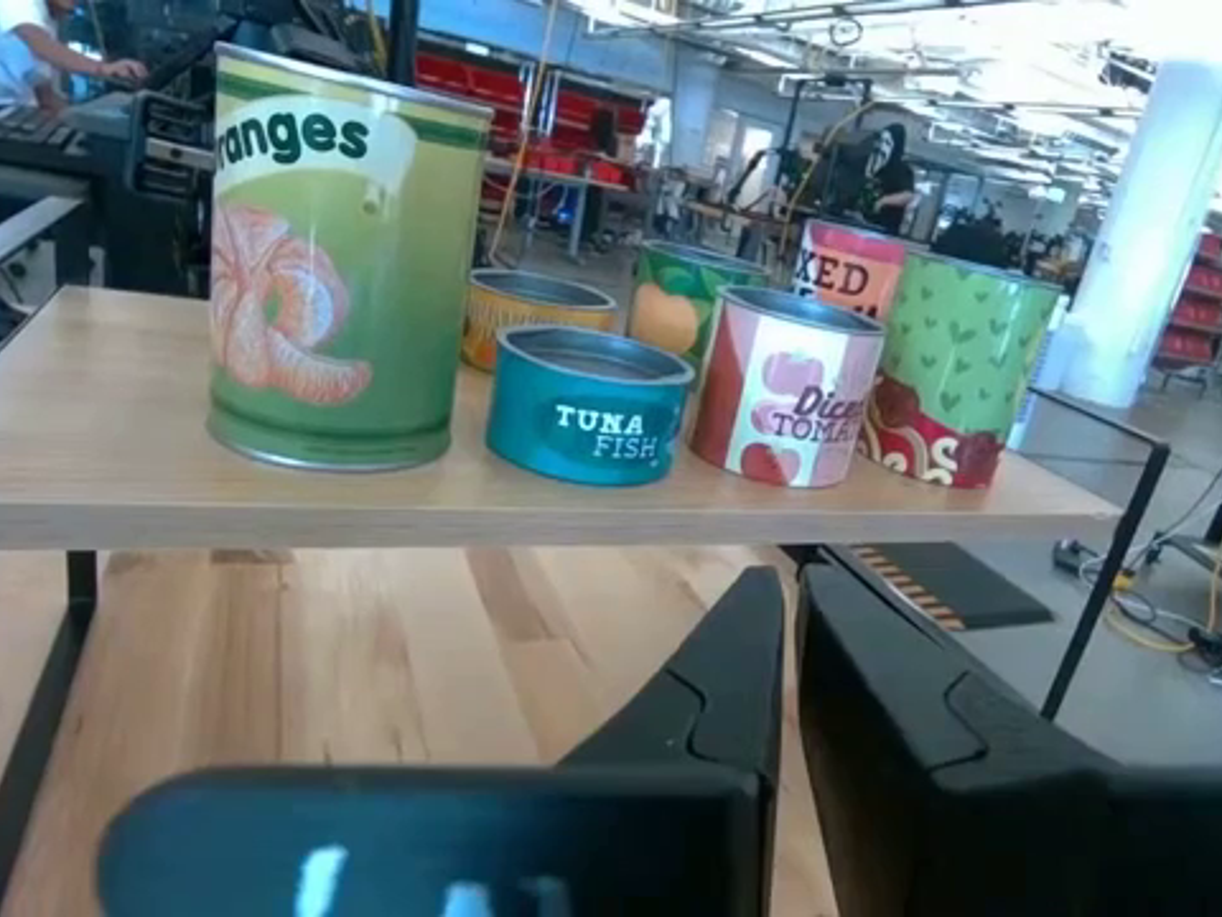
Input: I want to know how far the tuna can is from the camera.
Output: 26.2 centimetres.
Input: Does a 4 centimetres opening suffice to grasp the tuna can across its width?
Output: No.
